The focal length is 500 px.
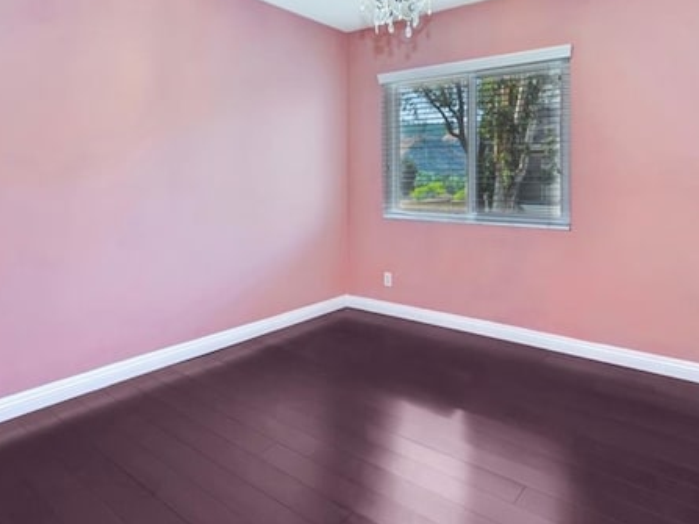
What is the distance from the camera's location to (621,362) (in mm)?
3066

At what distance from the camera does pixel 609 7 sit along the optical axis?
116 inches

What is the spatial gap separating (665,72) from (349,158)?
256cm

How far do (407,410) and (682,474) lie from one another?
4.06 feet

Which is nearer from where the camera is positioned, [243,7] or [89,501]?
[89,501]

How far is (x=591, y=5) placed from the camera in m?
3.02

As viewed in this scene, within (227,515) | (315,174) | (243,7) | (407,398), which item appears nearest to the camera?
(227,515)

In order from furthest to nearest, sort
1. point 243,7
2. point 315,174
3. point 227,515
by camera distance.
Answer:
point 315,174
point 243,7
point 227,515

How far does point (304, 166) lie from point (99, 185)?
1641 millimetres

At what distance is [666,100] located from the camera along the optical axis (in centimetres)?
277

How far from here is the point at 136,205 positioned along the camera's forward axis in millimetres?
3096

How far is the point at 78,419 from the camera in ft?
8.54

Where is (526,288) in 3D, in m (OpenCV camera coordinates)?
(1.28, 0.19, 3.49)

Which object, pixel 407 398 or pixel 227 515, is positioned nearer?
pixel 227 515

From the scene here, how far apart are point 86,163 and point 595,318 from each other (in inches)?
126

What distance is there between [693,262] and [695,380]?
70 cm

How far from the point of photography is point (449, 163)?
154 inches

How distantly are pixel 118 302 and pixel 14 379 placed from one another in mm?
617

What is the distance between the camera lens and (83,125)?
282 cm

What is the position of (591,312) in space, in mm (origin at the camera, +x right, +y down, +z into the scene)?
(1612, 333, 3188)

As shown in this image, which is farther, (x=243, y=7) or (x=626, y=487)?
(x=243, y=7)

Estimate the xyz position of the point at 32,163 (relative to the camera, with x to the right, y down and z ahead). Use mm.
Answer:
(-1586, -497, 2645)

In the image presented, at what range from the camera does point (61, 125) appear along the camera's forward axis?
2732 mm
